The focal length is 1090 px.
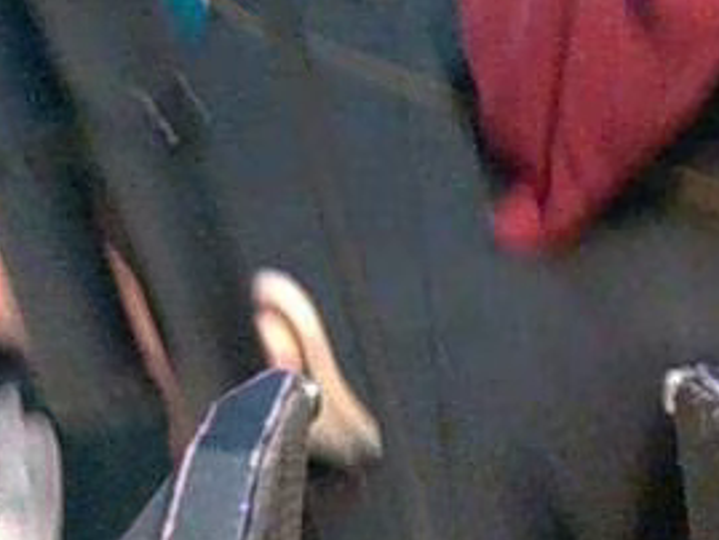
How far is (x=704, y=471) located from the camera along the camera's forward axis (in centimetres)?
9.7

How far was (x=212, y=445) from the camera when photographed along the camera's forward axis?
8.9 cm

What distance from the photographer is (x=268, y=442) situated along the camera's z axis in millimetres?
91

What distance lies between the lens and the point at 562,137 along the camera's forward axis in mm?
1356
